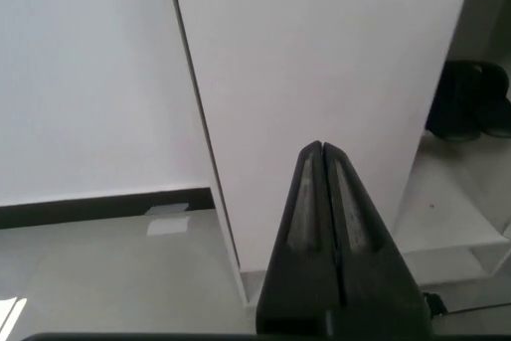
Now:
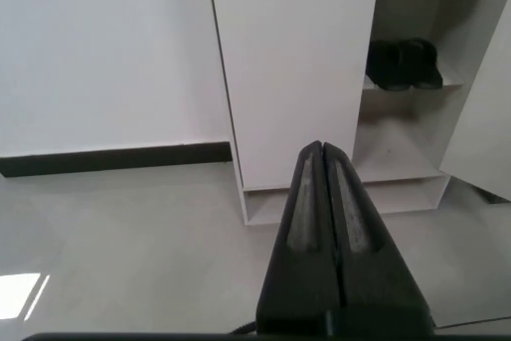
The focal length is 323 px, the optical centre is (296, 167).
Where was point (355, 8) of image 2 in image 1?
[415, 30]
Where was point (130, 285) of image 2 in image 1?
out of view
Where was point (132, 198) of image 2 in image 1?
[103, 262]
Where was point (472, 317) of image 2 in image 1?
out of view
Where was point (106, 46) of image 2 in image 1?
[57, 75]
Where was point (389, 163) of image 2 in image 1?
[433, 222]
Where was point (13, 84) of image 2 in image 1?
out of view
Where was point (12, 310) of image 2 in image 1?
out of view
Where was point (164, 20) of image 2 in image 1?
[133, 41]
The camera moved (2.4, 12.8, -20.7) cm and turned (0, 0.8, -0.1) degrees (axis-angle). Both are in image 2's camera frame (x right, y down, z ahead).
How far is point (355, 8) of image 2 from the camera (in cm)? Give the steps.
Same point in image 1: (415, 30)
Lens distortion: small
Without the rotation = (415, 30) rotated by (0, -0.8, 0.1) degrees = (410, 31)
Disparity in x = 410 - 355 = 55 px
Pixels from centre = 410 - 296 = 114 px
Depth = (focal length × move right - pixels from centre × move ahead) / disparity = (323 × 2.4 - 114 × (-20.7)) / 55 = (775.2 - (-2359.8)) / 55 = 3135 / 55 = 57.0 cm
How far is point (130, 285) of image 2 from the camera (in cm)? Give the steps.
Same point in image 1: out of view, so can't triangulate
Depth ≈ 76.4 cm
